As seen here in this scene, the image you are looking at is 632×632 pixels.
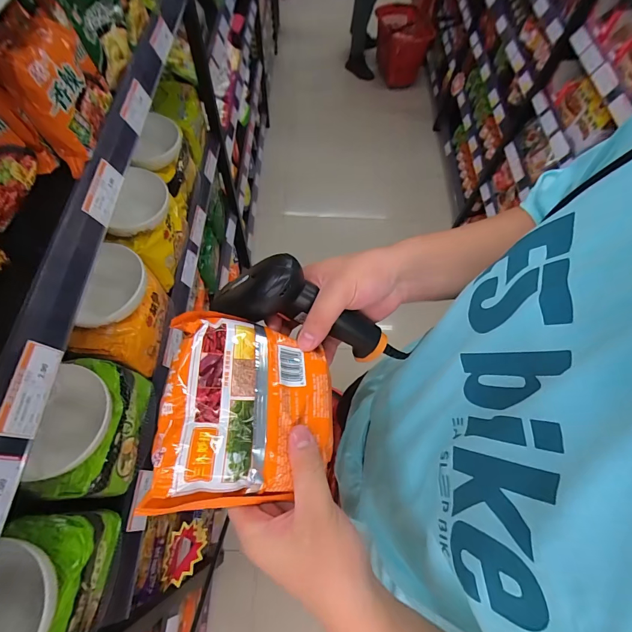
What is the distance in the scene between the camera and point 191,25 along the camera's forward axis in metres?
0.88

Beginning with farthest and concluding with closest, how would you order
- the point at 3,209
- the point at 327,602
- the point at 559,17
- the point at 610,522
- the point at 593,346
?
the point at 559,17 > the point at 3,209 > the point at 327,602 > the point at 593,346 > the point at 610,522

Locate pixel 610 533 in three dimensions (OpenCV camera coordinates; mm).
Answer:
(137, 101, 162)

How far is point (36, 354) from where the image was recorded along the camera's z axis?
1.231ft

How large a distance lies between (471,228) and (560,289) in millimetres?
165

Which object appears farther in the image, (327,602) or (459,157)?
(459,157)

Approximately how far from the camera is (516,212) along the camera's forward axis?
396 mm

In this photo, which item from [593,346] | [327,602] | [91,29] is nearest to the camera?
[593,346]

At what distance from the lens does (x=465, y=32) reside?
1952 mm

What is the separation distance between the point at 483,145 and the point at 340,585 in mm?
1943

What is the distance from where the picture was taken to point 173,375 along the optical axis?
266mm

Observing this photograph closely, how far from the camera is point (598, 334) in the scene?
19.7 cm

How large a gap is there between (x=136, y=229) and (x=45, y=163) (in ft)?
0.69

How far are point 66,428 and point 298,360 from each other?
459 millimetres

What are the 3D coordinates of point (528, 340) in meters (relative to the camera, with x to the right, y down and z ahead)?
(0.146, 0.017, 0.238)

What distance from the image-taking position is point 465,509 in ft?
0.78

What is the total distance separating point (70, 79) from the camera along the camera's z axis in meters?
0.43

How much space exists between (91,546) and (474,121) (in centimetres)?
220.1

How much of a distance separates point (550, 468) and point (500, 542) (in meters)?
0.06

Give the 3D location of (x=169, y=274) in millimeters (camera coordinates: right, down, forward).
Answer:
(-330, -93, 783)

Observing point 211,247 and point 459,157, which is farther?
point 459,157

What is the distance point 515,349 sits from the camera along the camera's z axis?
24.6 centimetres

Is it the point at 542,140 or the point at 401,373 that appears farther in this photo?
the point at 542,140
